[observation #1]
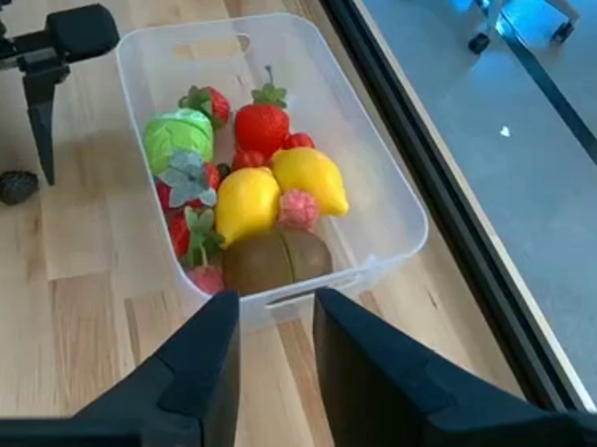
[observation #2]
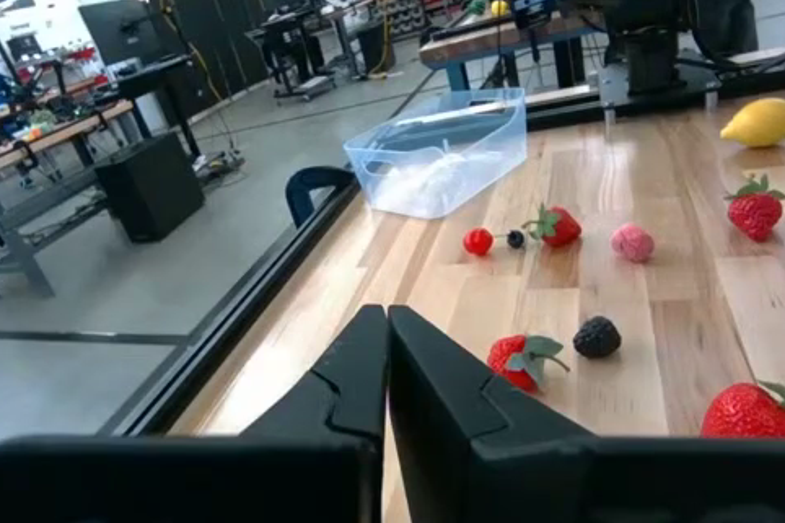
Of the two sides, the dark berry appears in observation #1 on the left.
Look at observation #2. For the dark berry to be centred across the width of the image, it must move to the left.
